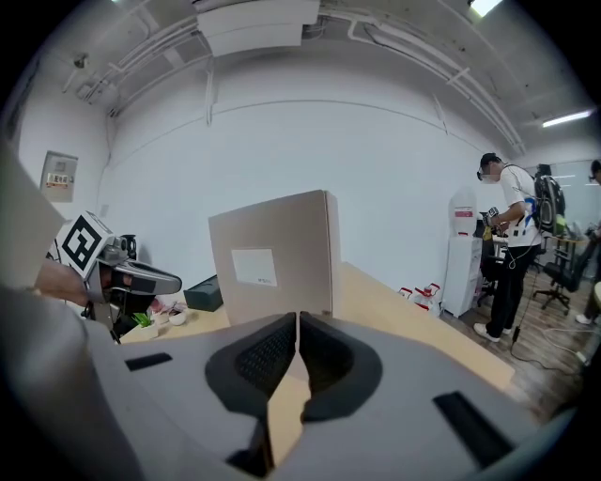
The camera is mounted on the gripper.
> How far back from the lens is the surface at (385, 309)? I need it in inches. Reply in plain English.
Relative to the camera, the surface at (385, 309) sits at a depth of 15.4 inches.
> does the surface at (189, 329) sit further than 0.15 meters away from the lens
Yep
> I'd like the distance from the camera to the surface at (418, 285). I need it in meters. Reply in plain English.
Relative to the camera, the surface at (418, 285) sits at a depth of 1.073 meters.
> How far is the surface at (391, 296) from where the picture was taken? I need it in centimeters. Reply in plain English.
Looking through the camera, the surface at (391, 296) is about 46.0 centimeters away.
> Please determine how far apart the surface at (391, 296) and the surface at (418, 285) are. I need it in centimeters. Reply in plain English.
The distance separating the surface at (391, 296) and the surface at (418, 285) is roughly 99.8 centimeters.
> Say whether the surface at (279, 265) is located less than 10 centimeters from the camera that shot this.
Nope
